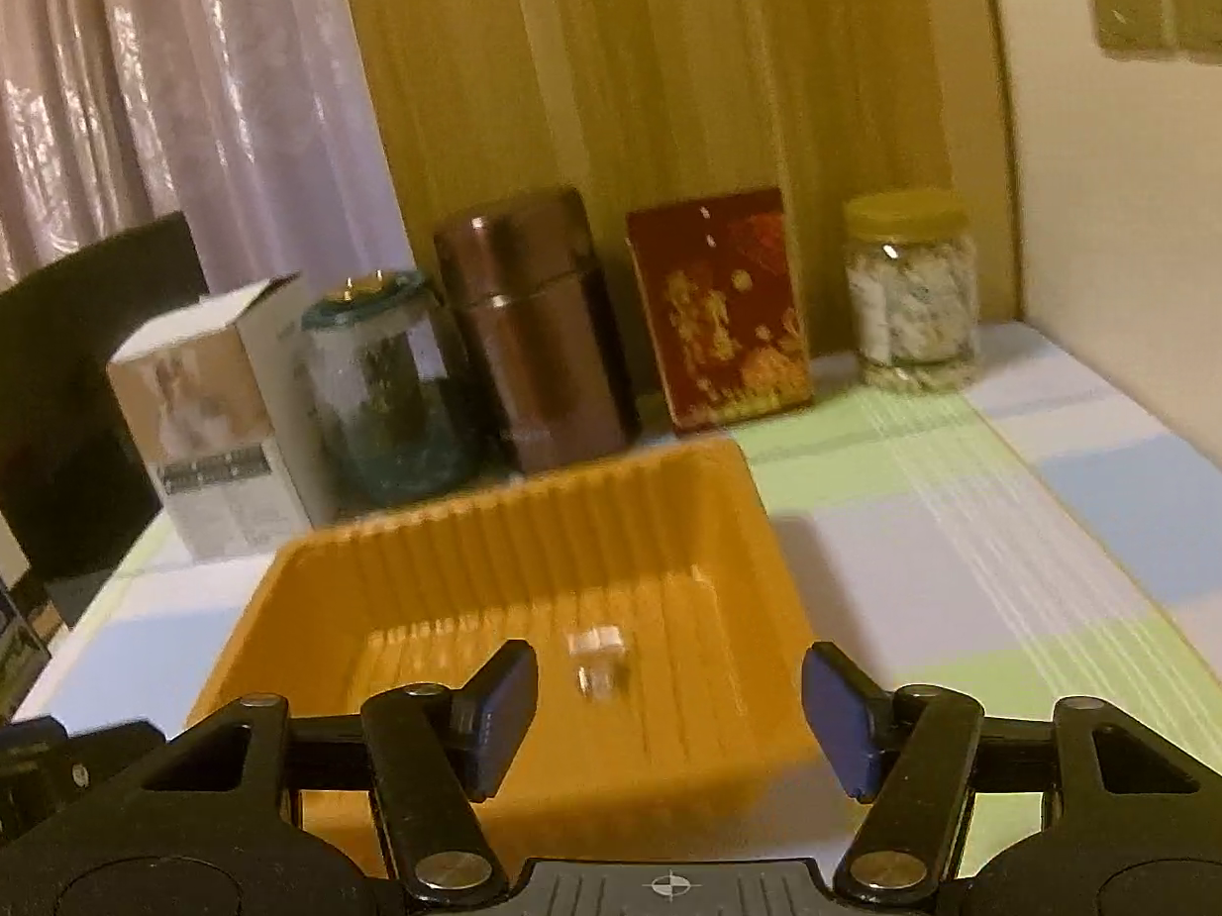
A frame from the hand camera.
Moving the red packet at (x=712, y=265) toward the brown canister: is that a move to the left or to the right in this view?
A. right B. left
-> B
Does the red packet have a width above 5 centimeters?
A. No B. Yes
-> B
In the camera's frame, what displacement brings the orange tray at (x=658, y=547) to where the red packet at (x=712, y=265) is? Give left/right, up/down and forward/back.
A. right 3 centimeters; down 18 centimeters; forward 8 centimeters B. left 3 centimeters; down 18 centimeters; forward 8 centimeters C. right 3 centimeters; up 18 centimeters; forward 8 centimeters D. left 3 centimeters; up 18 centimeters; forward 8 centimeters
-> C
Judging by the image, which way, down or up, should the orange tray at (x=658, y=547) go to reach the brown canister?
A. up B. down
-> A
